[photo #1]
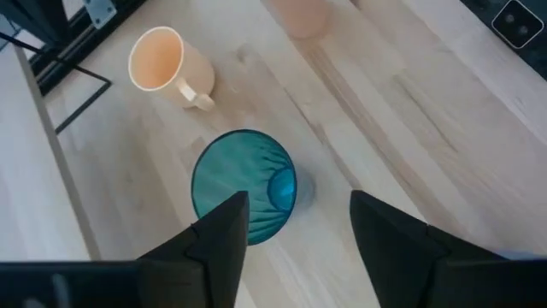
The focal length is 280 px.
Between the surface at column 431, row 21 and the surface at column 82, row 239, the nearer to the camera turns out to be the surface at column 82, row 239.
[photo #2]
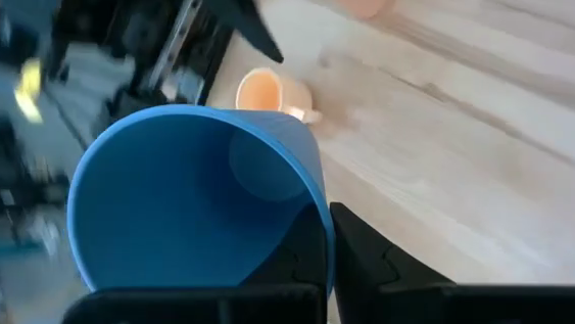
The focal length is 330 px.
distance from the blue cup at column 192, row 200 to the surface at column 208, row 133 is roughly 3.2 cm
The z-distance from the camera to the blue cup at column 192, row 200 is 15.3 cm.
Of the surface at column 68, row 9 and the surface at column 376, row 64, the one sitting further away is the surface at column 376, row 64.
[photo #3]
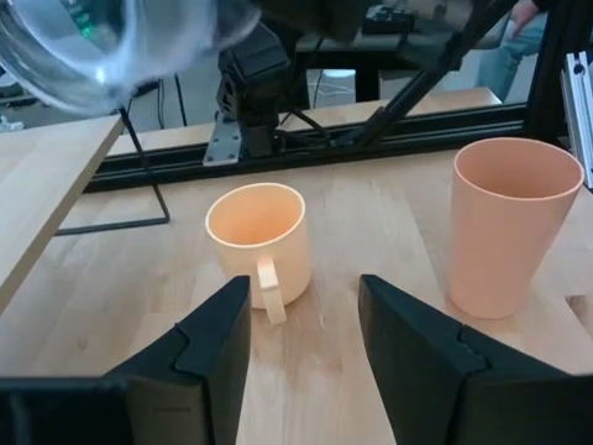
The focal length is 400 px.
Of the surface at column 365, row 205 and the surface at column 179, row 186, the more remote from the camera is the surface at column 179, row 186.
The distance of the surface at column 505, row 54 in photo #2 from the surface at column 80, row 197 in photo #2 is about 41.8 cm.
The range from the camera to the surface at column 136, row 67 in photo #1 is 36.3 cm.
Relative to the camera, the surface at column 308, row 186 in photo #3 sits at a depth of 51.8 cm.
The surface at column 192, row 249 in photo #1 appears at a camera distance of 6.2 cm.
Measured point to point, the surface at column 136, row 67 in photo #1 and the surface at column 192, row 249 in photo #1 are 37.0 cm apart.
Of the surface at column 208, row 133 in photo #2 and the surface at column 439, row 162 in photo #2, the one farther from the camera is the surface at column 439, row 162 in photo #2.
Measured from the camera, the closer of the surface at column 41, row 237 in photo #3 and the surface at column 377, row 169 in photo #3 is the surface at column 41, row 237 in photo #3.
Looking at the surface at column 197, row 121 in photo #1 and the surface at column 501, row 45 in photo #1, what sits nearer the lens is the surface at column 501, row 45 in photo #1.
